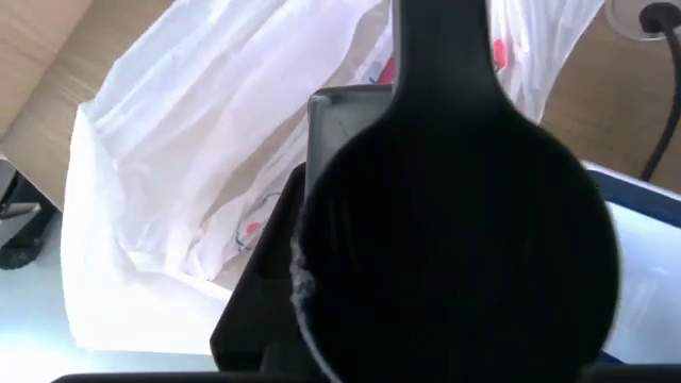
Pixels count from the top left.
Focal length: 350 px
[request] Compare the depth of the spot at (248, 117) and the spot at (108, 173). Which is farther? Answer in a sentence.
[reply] The spot at (248, 117) is more distant.
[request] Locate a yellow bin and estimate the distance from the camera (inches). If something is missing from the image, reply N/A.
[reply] N/A
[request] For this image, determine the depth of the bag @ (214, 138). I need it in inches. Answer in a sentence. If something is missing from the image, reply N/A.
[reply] I'd estimate 10.7 in.
